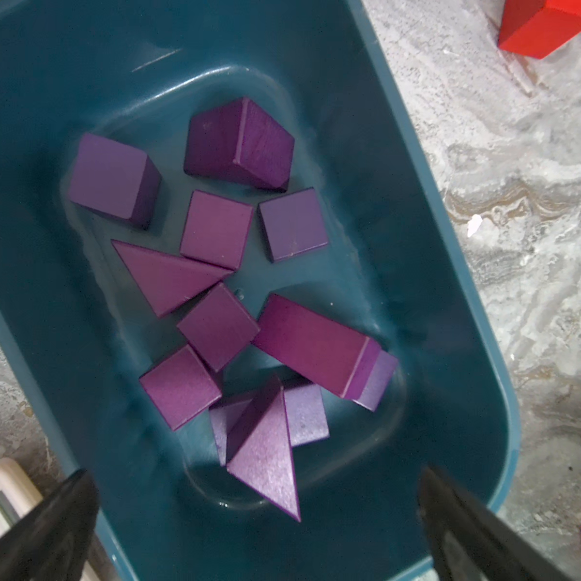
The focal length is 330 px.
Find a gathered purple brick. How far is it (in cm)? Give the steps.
Position in the image: (216, 229)
Edges: (185, 222), (246, 238)
Span in pixels = √((246 − 185)² + (238 − 222)²) = 63 px
Actual span ≈ 2.9 cm
Depth = focal length × actual span / span in pixels = 330 × 2.9 / 63 = 15.2 cm
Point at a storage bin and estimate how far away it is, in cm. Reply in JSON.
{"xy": [2, 150], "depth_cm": 13.6}
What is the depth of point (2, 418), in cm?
17.6
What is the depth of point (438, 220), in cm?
12.0
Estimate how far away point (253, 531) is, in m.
0.173
